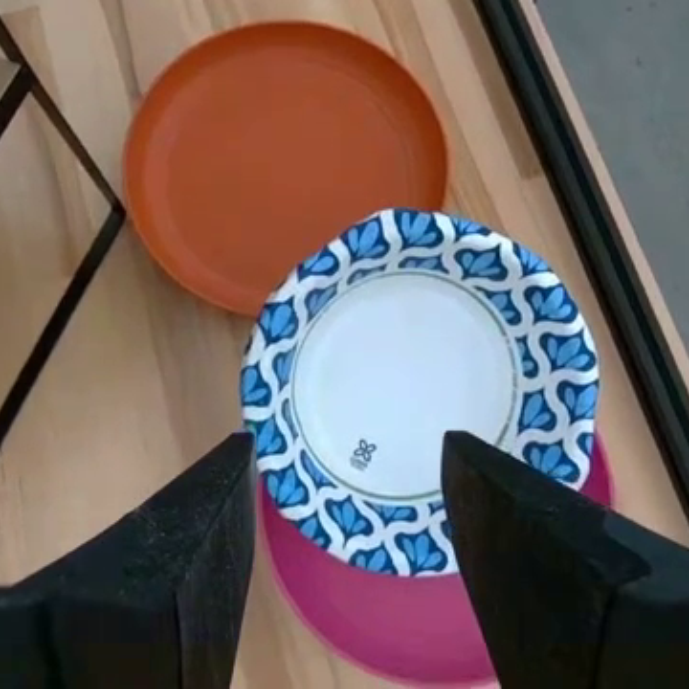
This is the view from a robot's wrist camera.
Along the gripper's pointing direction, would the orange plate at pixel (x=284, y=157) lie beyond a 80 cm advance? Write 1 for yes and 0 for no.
0

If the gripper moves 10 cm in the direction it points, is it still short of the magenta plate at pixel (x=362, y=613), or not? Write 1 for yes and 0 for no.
1

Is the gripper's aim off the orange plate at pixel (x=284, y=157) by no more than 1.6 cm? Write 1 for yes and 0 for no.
0

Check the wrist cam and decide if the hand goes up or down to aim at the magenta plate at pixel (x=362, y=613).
For the fingers to point right at the magenta plate at pixel (x=362, y=613), the wrist-cam view says move down.

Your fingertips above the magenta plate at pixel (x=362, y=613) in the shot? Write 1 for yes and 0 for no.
1.

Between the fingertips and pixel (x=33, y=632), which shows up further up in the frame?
The fingertips are further up in the frame.

